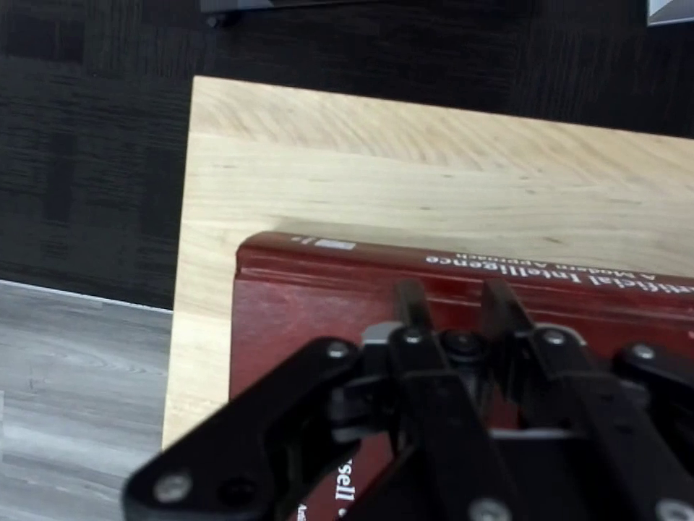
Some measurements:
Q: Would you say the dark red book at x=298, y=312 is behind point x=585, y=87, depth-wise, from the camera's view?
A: no
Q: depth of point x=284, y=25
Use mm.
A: approximately 1047 mm
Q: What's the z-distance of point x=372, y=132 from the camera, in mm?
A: approximately 229 mm
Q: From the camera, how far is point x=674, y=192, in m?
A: approximately 0.215 m
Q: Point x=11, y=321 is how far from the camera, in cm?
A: approximately 125.2 cm
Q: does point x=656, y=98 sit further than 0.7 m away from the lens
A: yes
